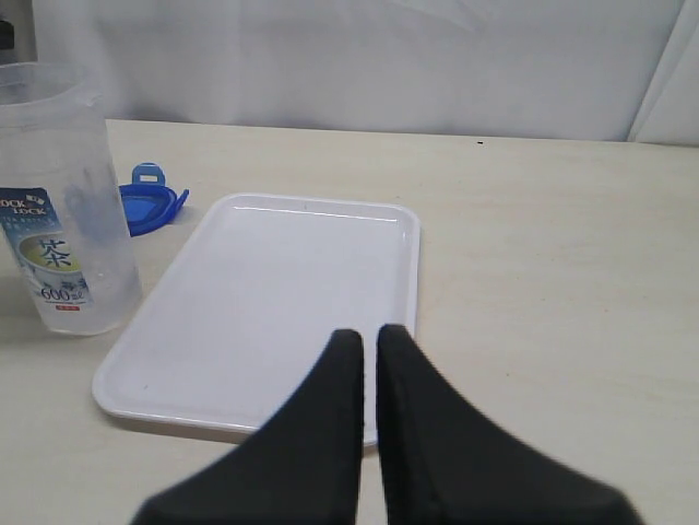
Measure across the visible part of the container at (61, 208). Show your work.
Actual size: about 18.2 cm
Edge pixels: (27, 63), (89, 335)
Size in the image = sqrt((89 - 27)^2 + (335 - 63)^2) = 279 px
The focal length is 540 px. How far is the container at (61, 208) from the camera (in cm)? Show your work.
Distance from the camera = focal length * actual size / size in the image = 540 * 18.2 / 279 = 35.2 cm
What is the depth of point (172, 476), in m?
0.296
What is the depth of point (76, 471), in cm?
29.7
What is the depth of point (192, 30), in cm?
65.8
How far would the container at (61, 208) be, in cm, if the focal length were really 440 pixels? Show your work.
Distance from the camera = focal length * actual size / size in the image = 440 * 18.2 / 279 = 28.7 cm
